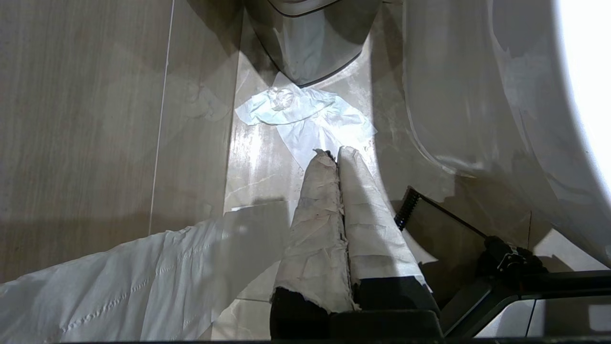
Question: Pick the farther one: the point at <284, 23> or the point at <453, 207>.
Answer: the point at <453, 207>

Question: Pick the farther one: the point at <511, 150> or the point at <479, 178>.
Answer: the point at <479, 178>

Question: i need the depth for the point at <448, 191>
Answer: roughly 24.3 in

